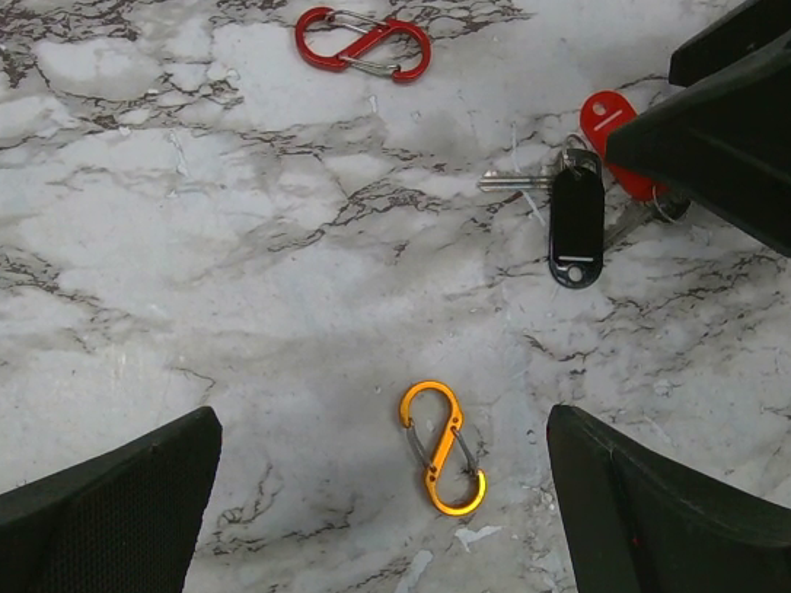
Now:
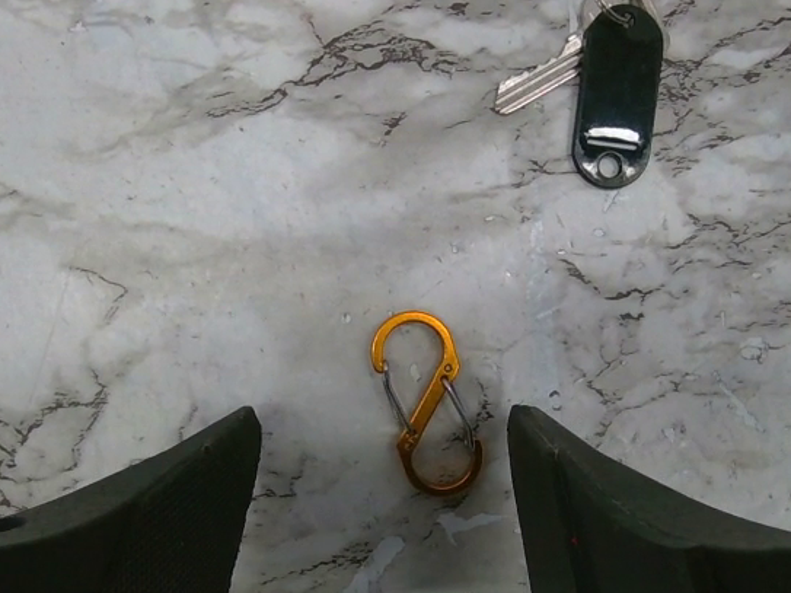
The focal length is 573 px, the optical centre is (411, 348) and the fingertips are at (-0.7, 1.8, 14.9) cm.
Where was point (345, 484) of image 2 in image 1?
[386, 514]
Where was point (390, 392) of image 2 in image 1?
[415, 441]
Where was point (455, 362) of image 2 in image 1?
[459, 415]
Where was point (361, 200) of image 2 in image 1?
[382, 303]
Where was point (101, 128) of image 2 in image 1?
[191, 265]
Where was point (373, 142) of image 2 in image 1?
[387, 262]
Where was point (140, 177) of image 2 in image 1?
[221, 297]
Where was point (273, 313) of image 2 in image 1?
[324, 390]
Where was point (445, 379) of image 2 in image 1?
[453, 428]
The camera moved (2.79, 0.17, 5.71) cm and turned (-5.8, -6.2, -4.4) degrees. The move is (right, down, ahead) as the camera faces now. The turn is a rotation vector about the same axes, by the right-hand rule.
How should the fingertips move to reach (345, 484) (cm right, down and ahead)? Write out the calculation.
Match in image 1: (386, 514)
Lens distortion: small
Without the rotation = (386, 514) rotated by (5.8, 6.2, 4.4) degrees = (438, 453)
Parallax in x = 438 - 345 = 93 px
Pixels from centre = 438 - 411 = 27 px
Depth = (focal length × move right - pixels from centre × move ahead) / parallax = (573 × 2.79 - 27 × 5.71) / 93 = (1598.67 - 154.17) / 93 = 1444.5 / 93 = 15.5 cm
Right of the camera = (x - centre x) × depth / focal length = (345 - 411) × 15.5 / 573 = -1.8 cm
Down from the camera = (y - centre y) × depth / focal length = (484 - 348) × 15.5 / 573 = 3.7 cm
Offset = (right, down, depth) - fingertips = (-1.8, 3.7, 15.5) - (-0.7, 1.8, 14.9) = (-1.1, 1.9, 0.6) cm
If I closed now, would that point be between the fingertips? maybe
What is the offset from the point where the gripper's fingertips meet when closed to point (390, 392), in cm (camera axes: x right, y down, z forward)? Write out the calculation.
Match in image 1: (415, 441)
Lens distortion: small
Without the rotation = (415, 441) rotated by (5.8, 6.2, 4.4) degrees = (472, 385)
Parallax in x = 472 - 390 = 82 px
Pixels from centre = 472 - 411 = 61 px
Depth = (focal length × move right - pixels from centre × move ahead) / parallax = (573 × 2.79 - 61 × 5.71) / 82 = (1598.67 - 348.31) / 82 = 1250.36 / 82 = 15.2 cm
Right of the camera = (x - centre x) × depth / focal length = (390 - 411) × 15.2 / 573 = -0.6 cm
Down from the camera = (y - centre y) × depth / focal length = (392 - 348) × 15.2 / 573 = 1.2 cm
Offset = (right, down, depth) - fingertips = (-0.6, 1.2, 15.2) - (-0.7, 1.8, 14.9) = (0.1, -0.6, 0.3) cm
If I closed now, would that point be between the fingertips? maybe
